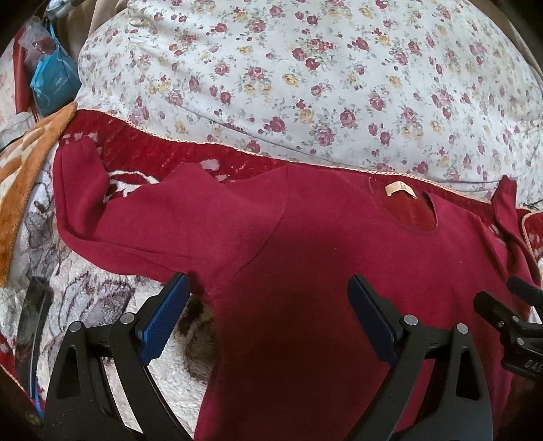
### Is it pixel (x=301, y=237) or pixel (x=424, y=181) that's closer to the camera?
Of the two, pixel (x=301, y=237) and pixel (x=424, y=181), the one nearest the camera is pixel (x=301, y=237).

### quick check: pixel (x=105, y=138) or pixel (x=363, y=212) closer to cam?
Of pixel (x=105, y=138) and pixel (x=363, y=212), nearest the camera position is pixel (x=363, y=212).

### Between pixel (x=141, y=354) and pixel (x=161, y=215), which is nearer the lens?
Comparing how far pixel (x=161, y=215) and pixel (x=141, y=354) are from the camera, the nearer is pixel (x=141, y=354).

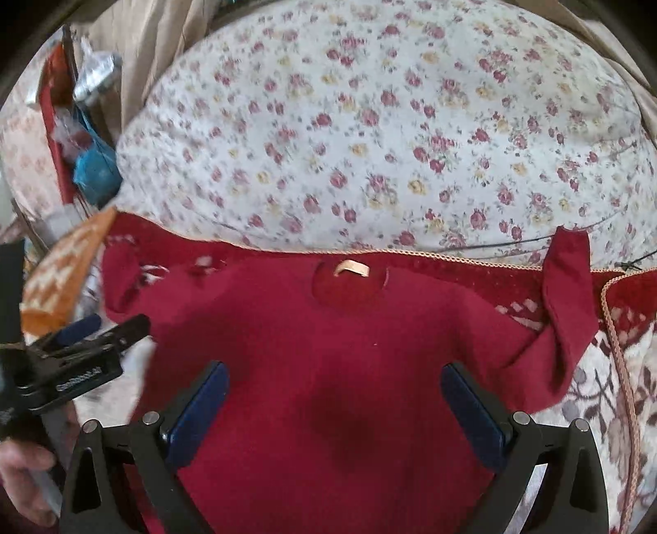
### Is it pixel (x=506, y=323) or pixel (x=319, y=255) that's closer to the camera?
Of the two, pixel (x=506, y=323) and pixel (x=319, y=255), the one nearest the camera is pixel (x=506, y=323).

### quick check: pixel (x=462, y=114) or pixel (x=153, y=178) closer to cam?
Of pixel (x=462, y=114) and pixel (x=153, y=178), nearest the camera position is pixel (x=462, y=114).

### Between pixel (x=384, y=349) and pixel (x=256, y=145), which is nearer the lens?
Comparing how far pixel (x=256, y=145) and pixel (x=384, y=349) are from the camera, the nearer is pixel (x=384, y=349).

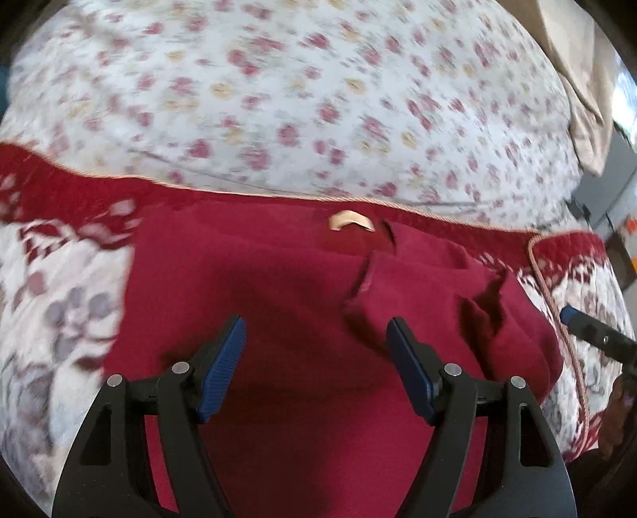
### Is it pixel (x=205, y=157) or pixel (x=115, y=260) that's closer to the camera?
Of the two, pixel (x=205, y=157) and pixel (x=115, y=260), the one nearest the camera is pixel (x=115, y=260).

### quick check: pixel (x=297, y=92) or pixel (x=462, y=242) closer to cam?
Of pixel (x=297, y=92) and pixel (x=462, y=242), nearest the camera position is pixel (x=297, y=92).

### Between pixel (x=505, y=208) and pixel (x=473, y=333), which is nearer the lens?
Comparing how far pixel (x=473, y=333) and pixel (x=505, y=208) are from the camera, the nearer is pixel (x=473, y=333).

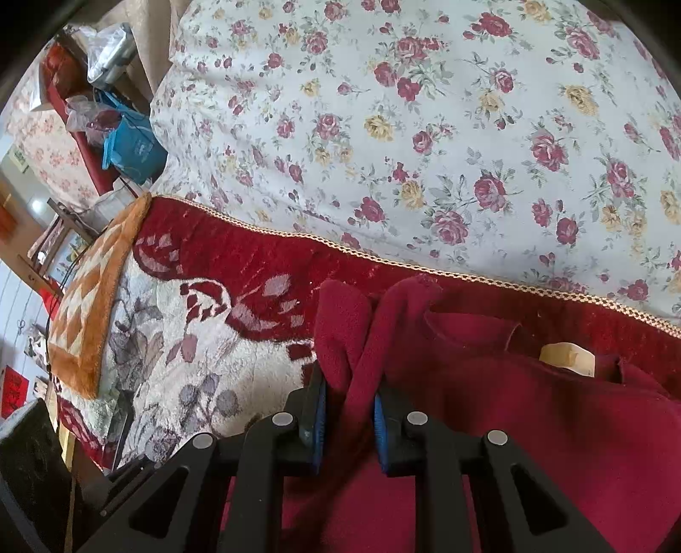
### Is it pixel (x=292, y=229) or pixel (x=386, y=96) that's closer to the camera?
Of the two, pixel (x=292, y=229) and pixel (x=386, y=96), the one nearest the camera is pixel (x=386, y=96).

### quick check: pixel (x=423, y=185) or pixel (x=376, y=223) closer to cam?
Of pixel (x=423, y=185) and pixel (x=376, y=223), nearest the camera position is pixel (x=423, y=185).

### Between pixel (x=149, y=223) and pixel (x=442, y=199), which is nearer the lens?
Comparing how far pixel (x=442, y=199) and pixel (x=149, y=223) are from the camera, the nearer is pixel (x=442, y=199).

